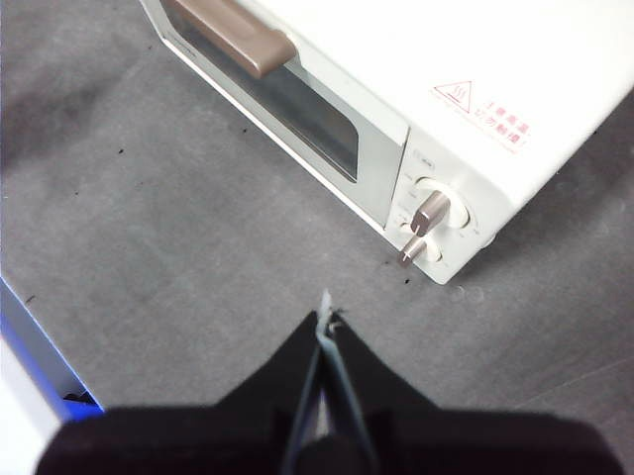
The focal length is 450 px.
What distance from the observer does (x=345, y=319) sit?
380 millimetres

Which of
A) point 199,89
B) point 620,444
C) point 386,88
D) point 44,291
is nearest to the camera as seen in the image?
point 386,88

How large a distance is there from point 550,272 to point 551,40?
0.750 feet

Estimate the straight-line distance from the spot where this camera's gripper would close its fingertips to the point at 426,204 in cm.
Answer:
12.8

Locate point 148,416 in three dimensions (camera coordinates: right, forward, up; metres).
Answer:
(-0.022, 0.056, -0.023)

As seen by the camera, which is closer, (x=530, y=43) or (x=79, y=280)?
(x=530, y=43)

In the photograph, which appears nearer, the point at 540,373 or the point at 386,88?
the point at 386,88

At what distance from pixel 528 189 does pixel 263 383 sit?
0.16 metres

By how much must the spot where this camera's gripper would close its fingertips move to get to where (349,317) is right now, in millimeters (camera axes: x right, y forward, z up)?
(21, 247, -44)

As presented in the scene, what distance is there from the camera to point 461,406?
0.36 metres

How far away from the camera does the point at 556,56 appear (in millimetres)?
216

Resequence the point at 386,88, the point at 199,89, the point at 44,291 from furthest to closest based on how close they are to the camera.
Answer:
the point at 199,89
the point at 44,291
the point at 386,88

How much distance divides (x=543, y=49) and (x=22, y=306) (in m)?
0.44

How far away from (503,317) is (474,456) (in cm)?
35.3

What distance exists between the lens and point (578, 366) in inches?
14.35

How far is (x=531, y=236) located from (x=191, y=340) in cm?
31.0

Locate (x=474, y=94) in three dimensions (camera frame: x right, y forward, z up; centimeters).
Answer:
(7.0, 21.1, 6.7)

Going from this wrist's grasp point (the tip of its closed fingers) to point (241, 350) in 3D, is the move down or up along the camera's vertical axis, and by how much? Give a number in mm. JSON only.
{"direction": "down", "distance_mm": 70}

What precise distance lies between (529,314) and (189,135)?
0.35m

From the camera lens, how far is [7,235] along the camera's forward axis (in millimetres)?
408

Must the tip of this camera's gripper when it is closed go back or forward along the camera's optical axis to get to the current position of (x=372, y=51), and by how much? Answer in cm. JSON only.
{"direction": "forward", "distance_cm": 8.6}

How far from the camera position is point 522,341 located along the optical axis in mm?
371

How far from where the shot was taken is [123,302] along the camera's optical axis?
1.272ft

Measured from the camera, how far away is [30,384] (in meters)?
0.37

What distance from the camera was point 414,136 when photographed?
0.726 feet

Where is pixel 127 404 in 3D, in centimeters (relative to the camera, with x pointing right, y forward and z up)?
(-15.9, 36.3, -13.6)
